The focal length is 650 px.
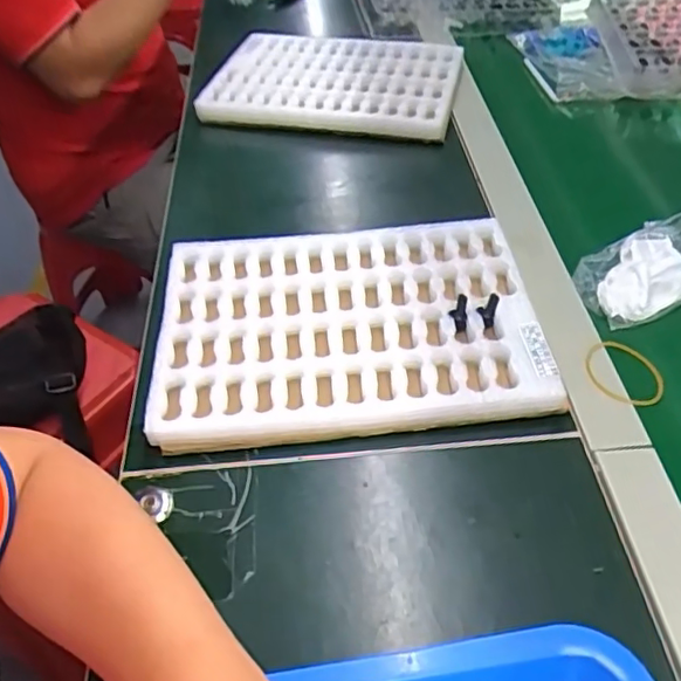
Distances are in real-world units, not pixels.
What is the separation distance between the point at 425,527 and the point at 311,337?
0.164 m

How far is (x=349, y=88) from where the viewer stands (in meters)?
0.711

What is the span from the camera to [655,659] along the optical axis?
1.103ft

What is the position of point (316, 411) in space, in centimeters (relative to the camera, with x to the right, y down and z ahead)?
(-1.6, 4.6, 42.3)

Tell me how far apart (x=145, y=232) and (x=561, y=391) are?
0.748 meters

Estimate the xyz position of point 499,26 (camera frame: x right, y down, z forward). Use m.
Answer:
(0.205, -0.405, 0.844)

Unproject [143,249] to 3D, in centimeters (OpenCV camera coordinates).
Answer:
(-31.2, -14.4, 103.6)

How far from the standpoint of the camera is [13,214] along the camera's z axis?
45.06 inches

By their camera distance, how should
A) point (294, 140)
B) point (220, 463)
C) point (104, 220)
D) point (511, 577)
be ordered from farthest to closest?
1. point (104, 220)
2. point (294, 140)
3. point (220, 463)
4. point (511, 577)

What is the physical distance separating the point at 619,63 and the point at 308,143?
1.177 ft

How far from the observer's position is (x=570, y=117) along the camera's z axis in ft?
2.442

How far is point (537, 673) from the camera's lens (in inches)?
12.17

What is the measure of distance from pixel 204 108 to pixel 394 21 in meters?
0.268

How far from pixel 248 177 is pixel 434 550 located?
0.440 meters

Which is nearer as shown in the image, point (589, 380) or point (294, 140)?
point (589, 380)

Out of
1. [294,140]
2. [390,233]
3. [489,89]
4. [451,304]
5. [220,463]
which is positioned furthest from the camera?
[489,89]

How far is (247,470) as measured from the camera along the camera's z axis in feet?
1.377

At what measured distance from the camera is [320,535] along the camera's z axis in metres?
0.386

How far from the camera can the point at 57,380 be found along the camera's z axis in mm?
741

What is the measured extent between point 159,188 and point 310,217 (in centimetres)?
49.7

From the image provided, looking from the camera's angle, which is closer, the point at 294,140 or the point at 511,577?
the point at 511,577

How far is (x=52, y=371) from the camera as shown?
74.1 cm

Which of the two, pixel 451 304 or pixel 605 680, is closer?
pixel 605 680
